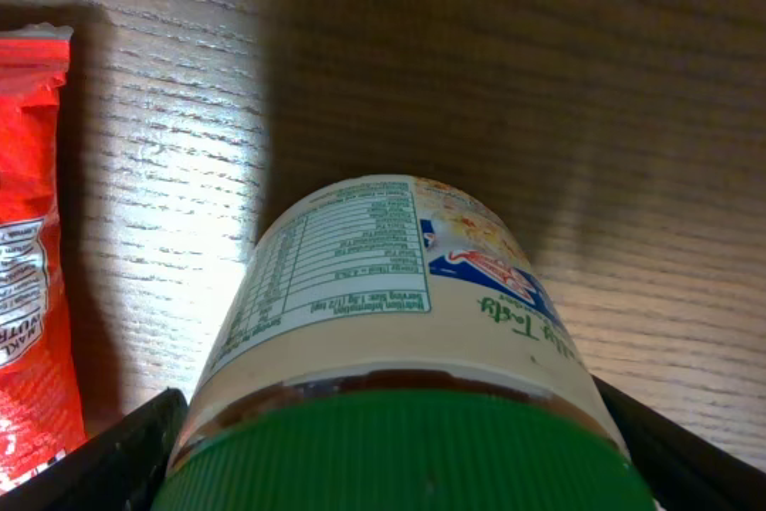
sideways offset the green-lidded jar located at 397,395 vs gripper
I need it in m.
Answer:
Right: 0.004 meters
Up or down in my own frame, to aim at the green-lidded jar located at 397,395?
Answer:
Up
